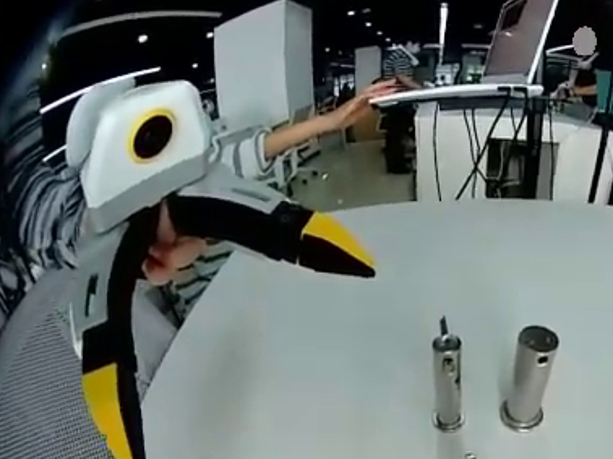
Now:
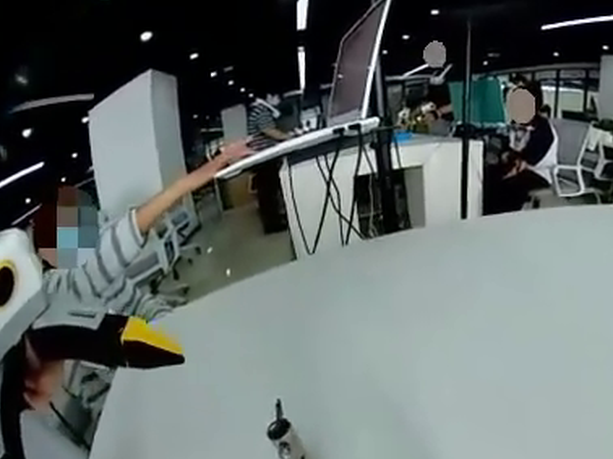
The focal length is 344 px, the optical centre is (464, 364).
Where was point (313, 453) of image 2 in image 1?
[445, 382]
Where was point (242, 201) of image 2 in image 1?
[367, 137]
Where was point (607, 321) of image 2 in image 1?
out of view
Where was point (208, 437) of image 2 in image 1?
[328, 342]
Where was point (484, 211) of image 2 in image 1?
[610, 202]
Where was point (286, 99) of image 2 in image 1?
[424, 50]
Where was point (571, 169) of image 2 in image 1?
out of view
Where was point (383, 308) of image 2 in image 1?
[529, 267]
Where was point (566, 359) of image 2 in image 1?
out of view
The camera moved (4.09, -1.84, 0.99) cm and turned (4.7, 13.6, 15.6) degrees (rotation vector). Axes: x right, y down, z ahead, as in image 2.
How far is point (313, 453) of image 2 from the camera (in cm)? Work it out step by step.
In image 1: (445, 382)
Lens distortion: too large to triangulate
Depth by eye ~ 20.5 cm
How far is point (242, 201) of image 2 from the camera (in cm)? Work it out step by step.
In image 1: (367, 137)
Lens distortion: too large to triangulate
Depth by eye ~ 363.7 cm
